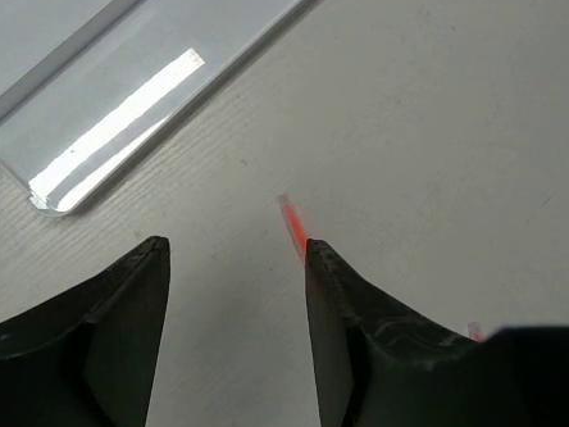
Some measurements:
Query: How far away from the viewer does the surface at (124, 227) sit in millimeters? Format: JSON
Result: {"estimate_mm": 339}
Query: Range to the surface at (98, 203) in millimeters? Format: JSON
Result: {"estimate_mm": 334}
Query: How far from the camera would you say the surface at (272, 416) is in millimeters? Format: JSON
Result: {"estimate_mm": 366}
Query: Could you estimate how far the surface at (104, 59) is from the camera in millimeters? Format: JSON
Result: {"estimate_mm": 331}
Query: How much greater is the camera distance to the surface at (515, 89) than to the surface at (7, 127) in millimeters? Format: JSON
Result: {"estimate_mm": 95}
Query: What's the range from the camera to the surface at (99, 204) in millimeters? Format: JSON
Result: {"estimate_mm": 334}
